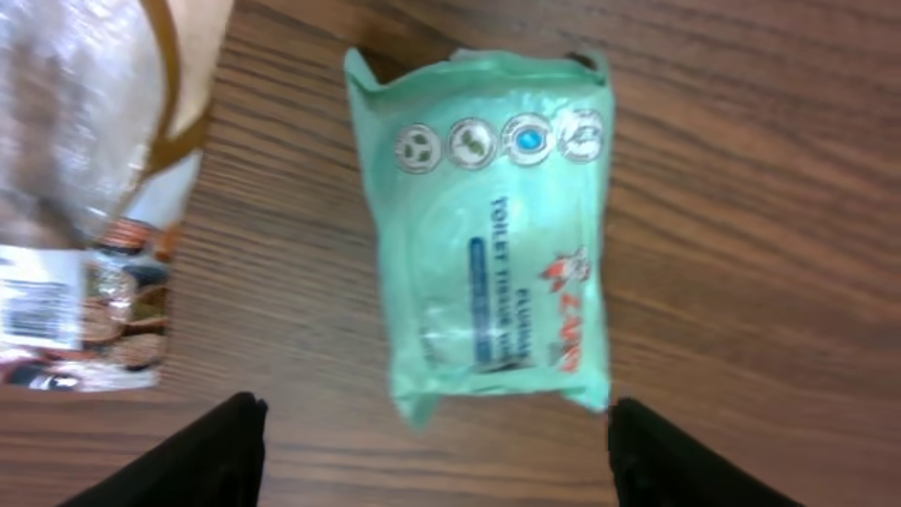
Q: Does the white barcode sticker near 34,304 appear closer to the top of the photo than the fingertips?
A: Yes
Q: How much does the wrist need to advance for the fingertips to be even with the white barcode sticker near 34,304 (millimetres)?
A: Approximately 46 mm
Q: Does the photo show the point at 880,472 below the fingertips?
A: Yes
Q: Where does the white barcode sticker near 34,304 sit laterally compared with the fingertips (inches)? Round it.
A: 5 in to the left
